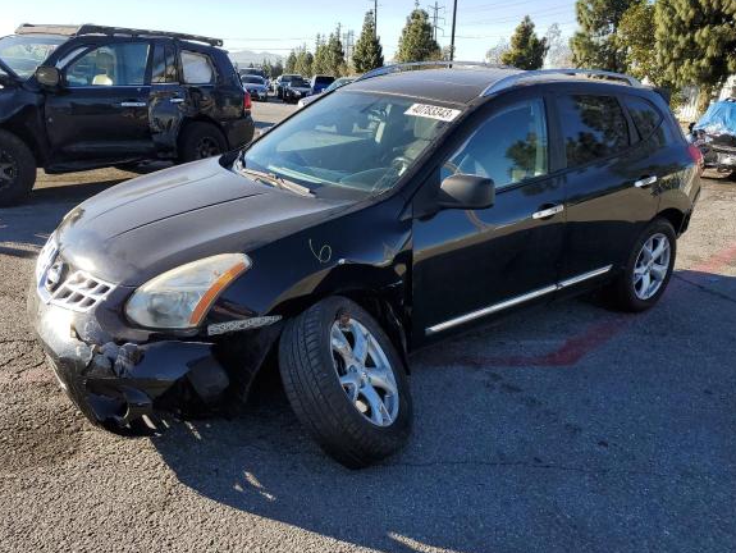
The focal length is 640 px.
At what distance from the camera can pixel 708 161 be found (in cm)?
1218

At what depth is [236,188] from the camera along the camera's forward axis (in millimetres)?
3394

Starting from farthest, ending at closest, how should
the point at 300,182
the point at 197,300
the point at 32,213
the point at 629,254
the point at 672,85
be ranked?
1. the point at 672,85
2. the point at 32,213
3. the point at 629,254
4. the point at 300,182
5. the point at 197,300

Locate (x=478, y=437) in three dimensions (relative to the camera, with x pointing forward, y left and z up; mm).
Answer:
(3150, -535, -781)

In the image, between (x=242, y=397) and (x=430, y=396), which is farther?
(x=430, y=396)

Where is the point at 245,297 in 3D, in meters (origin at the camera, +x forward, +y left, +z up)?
(2.60, 0.50, -0.09)

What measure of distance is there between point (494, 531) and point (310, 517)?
720 mm

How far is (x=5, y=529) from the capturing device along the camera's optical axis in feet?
7.80

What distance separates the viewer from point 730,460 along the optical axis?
10.1ft

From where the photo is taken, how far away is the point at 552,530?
2550 millimetres

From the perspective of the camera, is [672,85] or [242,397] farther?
[672,85]

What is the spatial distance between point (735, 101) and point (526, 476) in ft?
41.1

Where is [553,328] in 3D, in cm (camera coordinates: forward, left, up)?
(454, -130, -36)

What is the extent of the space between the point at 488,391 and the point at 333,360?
4.12 feet

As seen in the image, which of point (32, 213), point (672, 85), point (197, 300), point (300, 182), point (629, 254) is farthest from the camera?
point (672, 85)

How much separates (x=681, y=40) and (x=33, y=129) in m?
24.6

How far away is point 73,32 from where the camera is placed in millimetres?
7426

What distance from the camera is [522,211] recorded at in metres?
3.59

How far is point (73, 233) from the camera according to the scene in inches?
121

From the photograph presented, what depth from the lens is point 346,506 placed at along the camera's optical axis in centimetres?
260

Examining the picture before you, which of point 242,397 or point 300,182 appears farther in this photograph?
point 300,182

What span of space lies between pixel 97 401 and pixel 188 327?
1.49ft

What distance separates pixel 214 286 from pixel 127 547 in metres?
1.00
